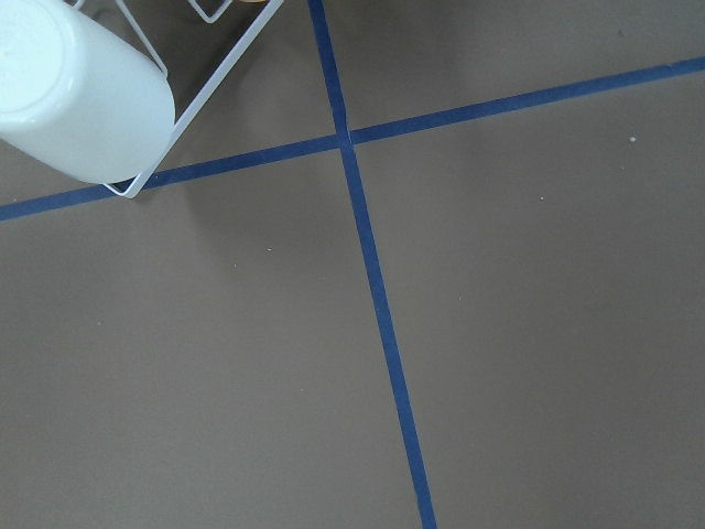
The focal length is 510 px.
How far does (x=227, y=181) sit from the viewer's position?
0.356 m

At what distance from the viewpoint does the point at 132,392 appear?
356 millimetres

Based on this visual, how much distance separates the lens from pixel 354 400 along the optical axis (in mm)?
360

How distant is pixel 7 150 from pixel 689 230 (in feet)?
1.576

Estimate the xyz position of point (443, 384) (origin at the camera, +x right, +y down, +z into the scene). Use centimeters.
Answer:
(6.4, 8.2, 36.1)

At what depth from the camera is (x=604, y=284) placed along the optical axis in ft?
1.187

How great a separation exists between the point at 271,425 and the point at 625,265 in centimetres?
27.3

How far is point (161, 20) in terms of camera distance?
0.352 meters

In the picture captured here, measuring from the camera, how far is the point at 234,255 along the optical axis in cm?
35.7

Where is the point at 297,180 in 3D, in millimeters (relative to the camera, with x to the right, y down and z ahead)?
(-38, -61, 357)

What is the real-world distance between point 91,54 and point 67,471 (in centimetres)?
29.0

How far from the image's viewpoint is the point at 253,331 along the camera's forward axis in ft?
1.173

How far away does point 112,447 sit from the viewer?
357 mm

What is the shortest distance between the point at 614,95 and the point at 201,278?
31.7cm

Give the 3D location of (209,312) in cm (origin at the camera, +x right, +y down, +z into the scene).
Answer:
(-10.0, 3.1, 35.7)

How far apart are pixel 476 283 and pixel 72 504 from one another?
0.323 metres

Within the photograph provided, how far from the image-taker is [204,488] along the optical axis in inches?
14.12

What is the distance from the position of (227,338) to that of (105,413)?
0.100 metres
